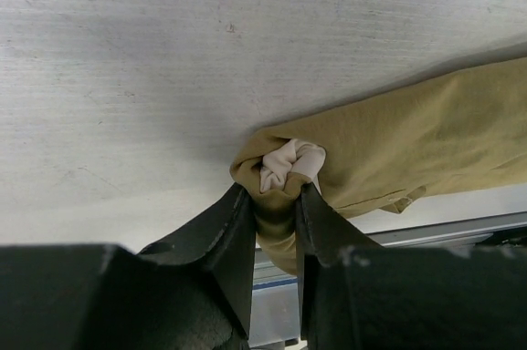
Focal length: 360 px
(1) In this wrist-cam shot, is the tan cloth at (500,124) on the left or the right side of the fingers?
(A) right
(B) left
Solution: A
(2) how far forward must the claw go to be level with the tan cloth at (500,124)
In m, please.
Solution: 0.011 m
